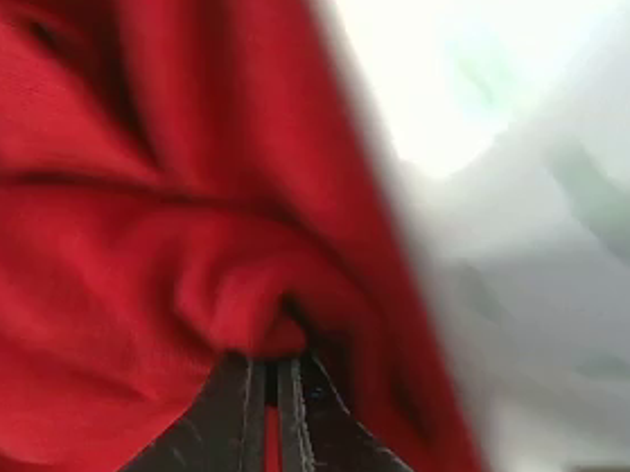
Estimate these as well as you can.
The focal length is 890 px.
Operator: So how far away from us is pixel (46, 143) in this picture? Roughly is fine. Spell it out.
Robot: sixteen centimetres
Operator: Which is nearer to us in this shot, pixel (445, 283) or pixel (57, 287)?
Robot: pixel (445, 283)
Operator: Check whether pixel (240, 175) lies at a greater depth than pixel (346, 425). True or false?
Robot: true
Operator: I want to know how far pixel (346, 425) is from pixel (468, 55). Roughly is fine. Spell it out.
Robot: five centimetres
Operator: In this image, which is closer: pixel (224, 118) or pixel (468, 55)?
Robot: pixel (468, 55)
